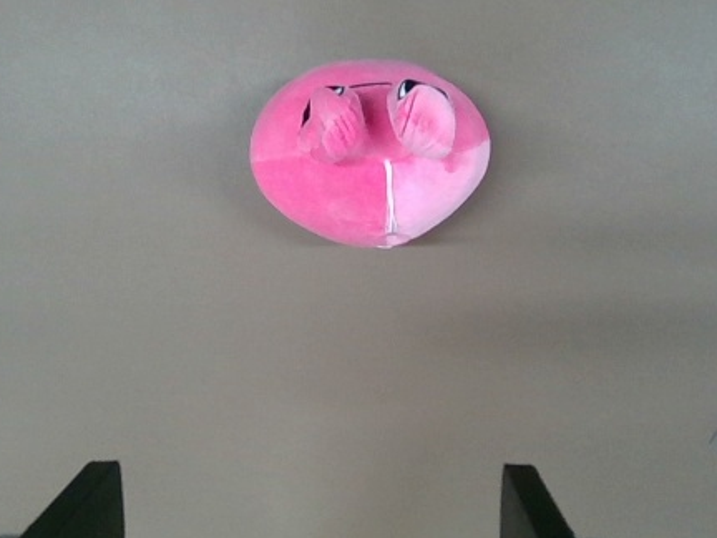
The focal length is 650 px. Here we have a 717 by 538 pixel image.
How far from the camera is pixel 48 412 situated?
0.653 meters

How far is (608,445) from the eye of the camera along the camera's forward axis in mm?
637

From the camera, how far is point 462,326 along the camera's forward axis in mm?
620

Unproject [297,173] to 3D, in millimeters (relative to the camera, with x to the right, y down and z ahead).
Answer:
(-45, -70, 474)

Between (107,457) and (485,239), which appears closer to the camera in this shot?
(485,239)

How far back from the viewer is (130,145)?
0.599 metres

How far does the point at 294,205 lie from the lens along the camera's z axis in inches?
19.51

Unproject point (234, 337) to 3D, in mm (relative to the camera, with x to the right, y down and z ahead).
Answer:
(-121, 67, 630)

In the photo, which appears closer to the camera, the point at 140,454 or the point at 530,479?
the point at 530,479

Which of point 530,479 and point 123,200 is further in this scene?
point 123,200

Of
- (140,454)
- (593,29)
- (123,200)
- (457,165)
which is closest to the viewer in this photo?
(457,165)

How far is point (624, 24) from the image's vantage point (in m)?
0.563

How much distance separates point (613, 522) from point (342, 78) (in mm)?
512

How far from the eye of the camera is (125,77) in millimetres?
587

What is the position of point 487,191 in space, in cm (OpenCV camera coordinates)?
(11.9, -7.1, 59.5)

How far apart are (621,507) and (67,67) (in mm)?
686

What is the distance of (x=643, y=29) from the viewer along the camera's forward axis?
22.16 inches

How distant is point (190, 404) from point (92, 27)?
0.370 metres

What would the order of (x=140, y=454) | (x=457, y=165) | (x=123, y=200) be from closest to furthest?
(x=457, y=165) → (x=123, y=200) → (x=140, y=454)

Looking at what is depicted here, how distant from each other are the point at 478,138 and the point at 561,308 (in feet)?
0.655

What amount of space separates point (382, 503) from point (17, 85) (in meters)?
0.539

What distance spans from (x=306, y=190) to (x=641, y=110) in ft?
1.050

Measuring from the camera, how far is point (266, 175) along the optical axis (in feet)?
1.621
